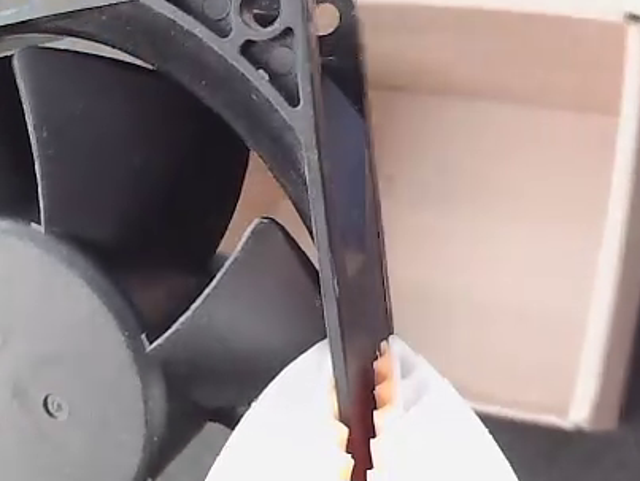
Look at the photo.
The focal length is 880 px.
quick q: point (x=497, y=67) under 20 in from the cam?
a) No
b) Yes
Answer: b
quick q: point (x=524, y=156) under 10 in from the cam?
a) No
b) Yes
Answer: a
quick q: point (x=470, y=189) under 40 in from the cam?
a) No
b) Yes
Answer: b
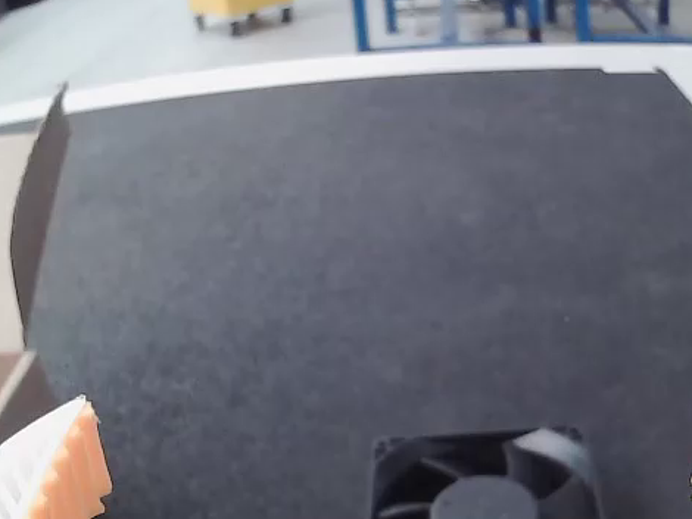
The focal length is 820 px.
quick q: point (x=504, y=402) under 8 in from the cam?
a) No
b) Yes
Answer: a
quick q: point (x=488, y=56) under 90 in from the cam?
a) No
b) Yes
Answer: b
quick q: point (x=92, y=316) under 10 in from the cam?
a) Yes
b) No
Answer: b
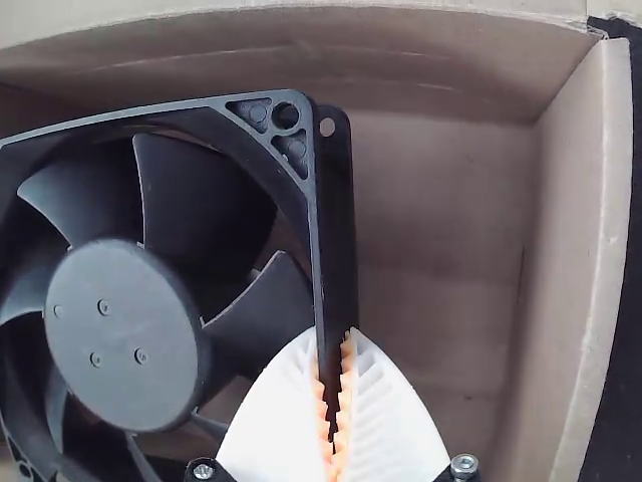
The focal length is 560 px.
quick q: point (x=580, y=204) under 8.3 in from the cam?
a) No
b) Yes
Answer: b
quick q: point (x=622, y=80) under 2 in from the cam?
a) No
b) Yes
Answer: a
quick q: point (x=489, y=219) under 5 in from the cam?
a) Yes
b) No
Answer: b
